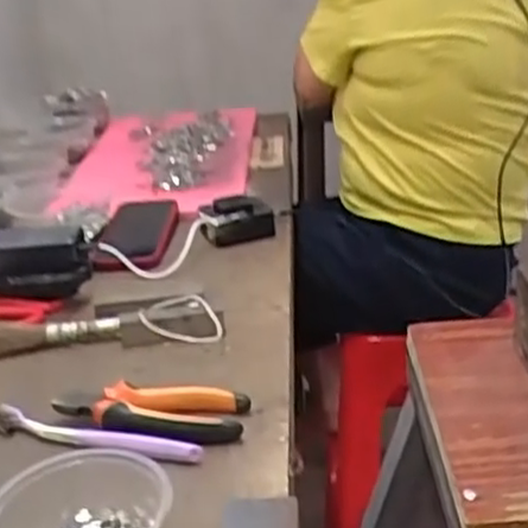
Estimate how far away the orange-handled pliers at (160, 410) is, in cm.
61.8
